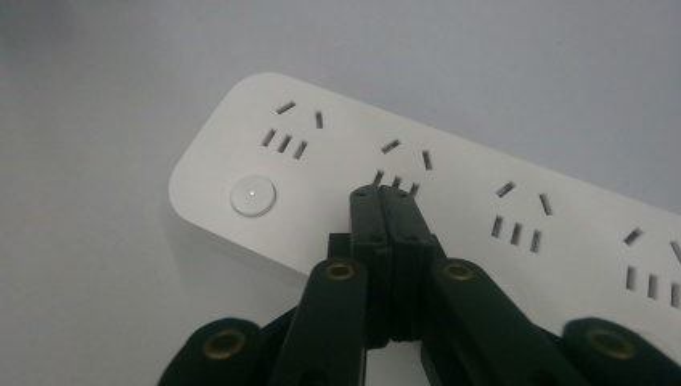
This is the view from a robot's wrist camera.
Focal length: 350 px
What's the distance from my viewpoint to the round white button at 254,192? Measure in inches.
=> 4.6 inches
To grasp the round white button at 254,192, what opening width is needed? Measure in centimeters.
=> 1.4 centimeters
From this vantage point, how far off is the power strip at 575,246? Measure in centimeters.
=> 11.2 centimeters
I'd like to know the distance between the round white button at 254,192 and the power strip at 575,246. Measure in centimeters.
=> 10.7 centimeters
